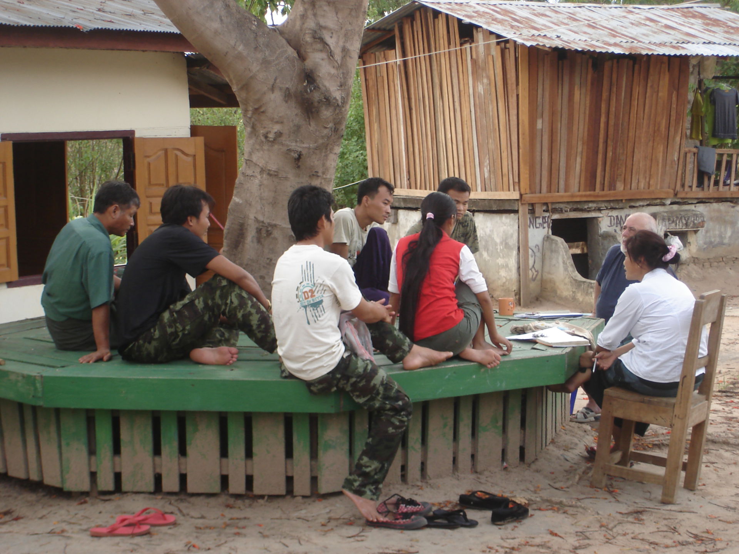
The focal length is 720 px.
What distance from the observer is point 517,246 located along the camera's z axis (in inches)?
426

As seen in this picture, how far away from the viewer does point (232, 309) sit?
160 inches

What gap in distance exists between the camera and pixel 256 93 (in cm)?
501

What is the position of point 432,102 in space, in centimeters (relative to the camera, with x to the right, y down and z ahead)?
(104, -285, 1188)

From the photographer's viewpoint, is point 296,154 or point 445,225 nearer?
point 445,225

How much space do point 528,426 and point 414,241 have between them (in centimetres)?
150

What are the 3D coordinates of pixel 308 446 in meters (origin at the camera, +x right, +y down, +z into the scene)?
(-0.34, 0.95, 4.05)

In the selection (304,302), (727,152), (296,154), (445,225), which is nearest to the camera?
(304,302)

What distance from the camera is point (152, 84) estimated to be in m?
6.96

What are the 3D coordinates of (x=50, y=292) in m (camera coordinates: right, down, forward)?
(-1.89, 0.09, 4.29)

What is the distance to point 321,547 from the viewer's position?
137 inches

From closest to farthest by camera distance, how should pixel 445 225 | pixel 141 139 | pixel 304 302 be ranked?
1. pixel 304 302
2. pixel 445 225
3. pixel 141 139

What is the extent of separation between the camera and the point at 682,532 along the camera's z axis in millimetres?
3721

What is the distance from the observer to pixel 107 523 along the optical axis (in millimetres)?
3758

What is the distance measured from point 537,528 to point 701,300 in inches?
58.6

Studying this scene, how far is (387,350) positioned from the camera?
13.2ft

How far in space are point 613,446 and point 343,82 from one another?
10.1 feet

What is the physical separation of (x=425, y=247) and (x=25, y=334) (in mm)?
2886

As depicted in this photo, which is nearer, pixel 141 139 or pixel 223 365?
pixel 223 365

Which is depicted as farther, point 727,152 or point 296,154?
point 727,152

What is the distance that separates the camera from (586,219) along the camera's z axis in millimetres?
13203

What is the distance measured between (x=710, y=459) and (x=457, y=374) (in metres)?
2.05

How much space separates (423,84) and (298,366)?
9.12m
